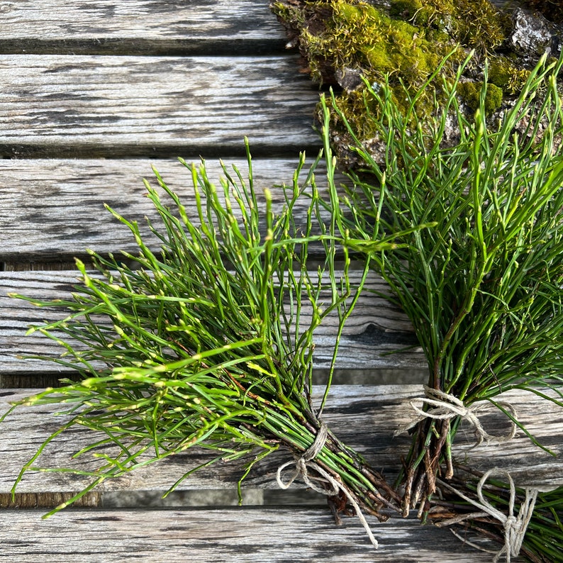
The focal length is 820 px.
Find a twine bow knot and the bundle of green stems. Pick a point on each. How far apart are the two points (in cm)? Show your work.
Twine bow knot: at (321, 477), depth ≈ 42.5 cm
Bundle of green stems: at (210, 335), depth ≈ 36.8 cm
Gap in the image plane ≈ 9.4 cm
Depth gap = 42.5 − 36.8 = 5.7 cm
Total distance = √(gap in the image plane² + depth gap²) = √(9.4² + 5.7²) = 11.0 cm
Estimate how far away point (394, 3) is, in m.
0.471
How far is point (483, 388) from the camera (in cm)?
41.6
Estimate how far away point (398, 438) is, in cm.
46.8
